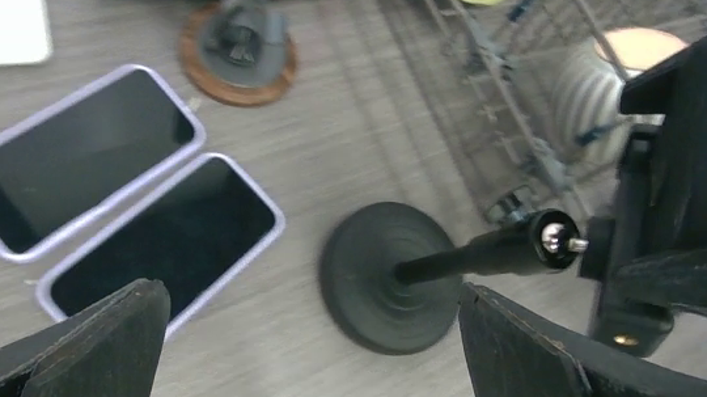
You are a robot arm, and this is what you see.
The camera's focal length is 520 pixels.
Which way would a fan aimed from the wooden disc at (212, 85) at the phone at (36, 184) push the air, left or right as seen by the camera? -> left
If the arm swaps the places of the phone and the wooden disc, which way does the phone travel in the image, right or left? -> right
Scanning this photo from bottom to top, which of the phone or the wooden disc do you reach last? -> the wooden disc
Cropping away the lower part of the picture bit by bit, which of the wooden disc or the phone is the last to remain? -> the wooden disc
